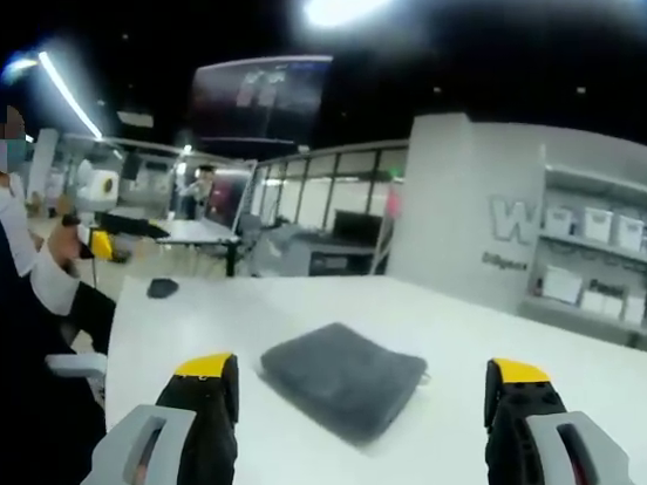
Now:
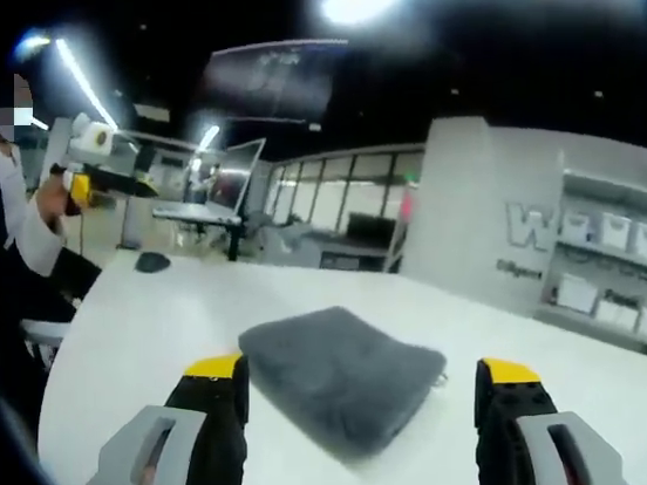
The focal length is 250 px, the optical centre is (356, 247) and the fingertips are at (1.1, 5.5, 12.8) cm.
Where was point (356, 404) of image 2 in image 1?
[360, 402]
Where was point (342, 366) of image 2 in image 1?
[347, 374]
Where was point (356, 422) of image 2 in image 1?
[361, 415]
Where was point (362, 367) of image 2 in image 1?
[362, 373]
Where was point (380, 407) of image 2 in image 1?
[378, 402]
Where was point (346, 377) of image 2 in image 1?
[350, 382]
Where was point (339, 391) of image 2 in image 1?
[346, 393]
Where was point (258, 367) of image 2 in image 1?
[280, 380]
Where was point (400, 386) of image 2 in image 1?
[392, 386]
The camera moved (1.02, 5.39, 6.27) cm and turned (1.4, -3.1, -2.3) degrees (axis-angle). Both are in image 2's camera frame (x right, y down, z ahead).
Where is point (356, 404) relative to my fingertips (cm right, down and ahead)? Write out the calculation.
In image 1: (360, 402)
Lens distortion: significant, but it mostly cancels in the depth
Corrected for the turn = (360, 402) rotated by (-1.4, 3.1, 2.3) degrees = (367, 411)
Shift in x = 367 - 356 = 11 px
Pixels from centre = 367 - 356 = 11 px
Depth = (focal length * move right - pixels from centre * move ahead) / shift = (250 * 1.02 - 11 * 6.27) / 11 = (255 - 68.97) / 11 = 186.03 / 11 = 16.9 cm
Right of the camera ≈ 0.0 cm
Down from the camera ≈ 12.5 cm
From the fingertips = (right, down, depth) - fingertips = (0.0, 12.5, 16.9) - (1.1, 5.5, 12.8) = (-1.1, 7.0, 4.1) cm
Between the fingers? no
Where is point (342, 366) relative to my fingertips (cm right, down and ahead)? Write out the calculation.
In image 1: (347, 374)
Lens distortion: too large to triangulate
Depth by eye ≈ 22.5 cm
Right of the camera ≈ -1.3 cm
Down from the camera ≈ 11.7 cm
From the fingertips = (right, down, depth) - fingertips = (-1.3, 11.7, 22.5) - (1.1, 5.5, 12.8) = (-2.4, 6.2, 9.7) cm
Between the fingers? no
